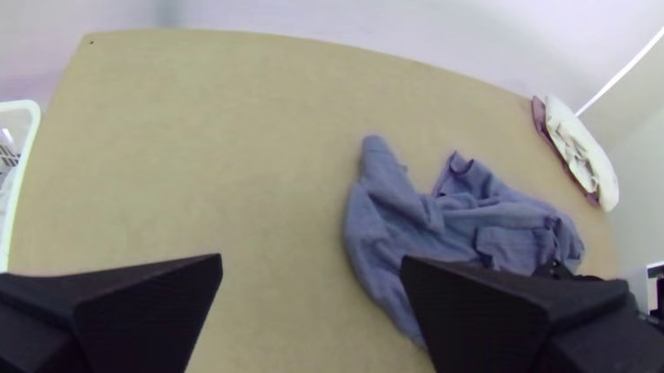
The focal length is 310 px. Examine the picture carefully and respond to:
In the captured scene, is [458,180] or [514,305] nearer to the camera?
[514,305]

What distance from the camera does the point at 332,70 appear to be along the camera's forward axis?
0.437 m

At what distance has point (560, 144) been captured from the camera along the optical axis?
0.561m

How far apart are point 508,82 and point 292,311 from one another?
821mm

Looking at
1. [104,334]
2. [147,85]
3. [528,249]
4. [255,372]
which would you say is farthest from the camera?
[528,249]

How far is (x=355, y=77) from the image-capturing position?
44.5cm

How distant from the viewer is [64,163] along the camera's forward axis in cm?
24.7

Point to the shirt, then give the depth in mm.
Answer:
(438, 223), 339 mm

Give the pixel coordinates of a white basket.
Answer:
(20, 159)

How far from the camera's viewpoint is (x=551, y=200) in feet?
1.654

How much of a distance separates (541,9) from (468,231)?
0.572 m

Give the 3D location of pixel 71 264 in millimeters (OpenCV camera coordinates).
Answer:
(-252, 78, 212)

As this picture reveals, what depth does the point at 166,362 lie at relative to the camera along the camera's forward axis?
63 mm

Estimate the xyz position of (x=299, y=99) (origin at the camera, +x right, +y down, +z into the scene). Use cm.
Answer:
(-4.2, -11.5, 38.9)

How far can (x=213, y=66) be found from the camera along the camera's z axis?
371 mm

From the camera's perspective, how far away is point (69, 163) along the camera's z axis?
24.9cm

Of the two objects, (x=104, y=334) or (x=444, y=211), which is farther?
(x=444, y=211)

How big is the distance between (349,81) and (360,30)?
18.2cm

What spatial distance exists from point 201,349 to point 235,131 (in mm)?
237
